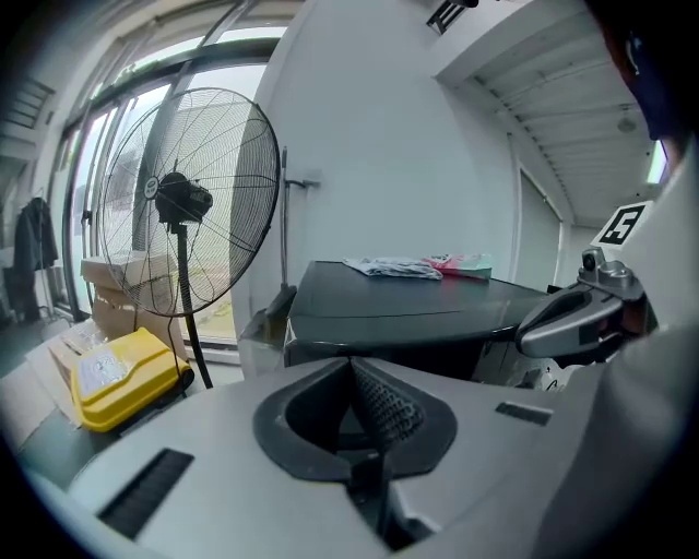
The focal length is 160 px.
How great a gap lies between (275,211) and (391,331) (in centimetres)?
76.0

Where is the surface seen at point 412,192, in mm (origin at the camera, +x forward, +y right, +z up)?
(894, 382, 501)

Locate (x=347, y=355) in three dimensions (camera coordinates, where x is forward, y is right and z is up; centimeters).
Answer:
(11.3, 0.0, -5.8)

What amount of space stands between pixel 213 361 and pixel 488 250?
2.43m

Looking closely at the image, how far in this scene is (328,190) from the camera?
0.78 m

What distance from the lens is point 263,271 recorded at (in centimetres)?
74.2

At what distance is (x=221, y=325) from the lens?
3.860 ft

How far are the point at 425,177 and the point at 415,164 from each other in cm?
10.3

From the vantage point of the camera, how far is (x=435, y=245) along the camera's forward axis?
3.265ft

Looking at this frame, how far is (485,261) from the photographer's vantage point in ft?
1.36

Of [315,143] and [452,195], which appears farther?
[452,195]

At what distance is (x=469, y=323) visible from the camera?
143 millimetres

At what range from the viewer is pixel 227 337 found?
1.13m

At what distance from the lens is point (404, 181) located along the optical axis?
2.854ft

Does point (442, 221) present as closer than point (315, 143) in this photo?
No

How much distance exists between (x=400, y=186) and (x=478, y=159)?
3.002 feet

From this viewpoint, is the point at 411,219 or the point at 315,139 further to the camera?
the point at 411,219

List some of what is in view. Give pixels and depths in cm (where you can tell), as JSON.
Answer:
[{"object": "standing fan", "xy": [192, 201]}, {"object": "machine", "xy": [415, 310], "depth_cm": 16.6}]
